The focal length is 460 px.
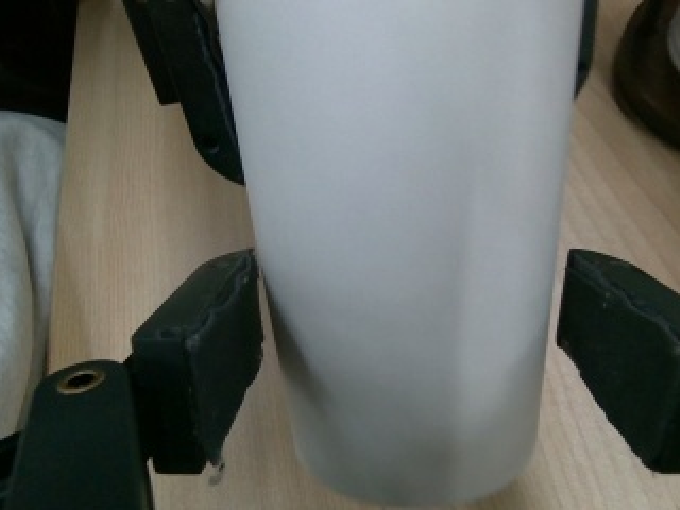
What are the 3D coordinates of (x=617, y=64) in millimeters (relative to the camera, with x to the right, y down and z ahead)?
(120, -83, 191)

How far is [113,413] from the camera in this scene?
58 mm

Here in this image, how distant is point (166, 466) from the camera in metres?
0.069

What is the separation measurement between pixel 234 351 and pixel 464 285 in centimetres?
3.9

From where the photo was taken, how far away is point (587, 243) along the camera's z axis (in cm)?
16.6

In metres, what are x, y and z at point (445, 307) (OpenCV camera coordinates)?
(0.016, 0.008, 0.071)

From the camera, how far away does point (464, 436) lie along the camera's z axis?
8.1 centimetres

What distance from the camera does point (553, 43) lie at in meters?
0.062

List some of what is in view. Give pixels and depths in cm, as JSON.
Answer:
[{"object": "cup", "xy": [402, 245], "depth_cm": 6.7}]

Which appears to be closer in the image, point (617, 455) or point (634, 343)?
point (634, 343)

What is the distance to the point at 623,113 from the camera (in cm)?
18.6

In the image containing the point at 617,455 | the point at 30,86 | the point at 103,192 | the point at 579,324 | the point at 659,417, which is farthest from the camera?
the point at 30,86

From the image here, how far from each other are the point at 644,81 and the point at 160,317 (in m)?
0.202

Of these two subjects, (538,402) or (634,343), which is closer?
(634,343)

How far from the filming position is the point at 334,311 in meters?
0.075

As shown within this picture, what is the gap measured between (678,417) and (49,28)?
0.367 m

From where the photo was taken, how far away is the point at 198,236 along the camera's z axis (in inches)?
8.12
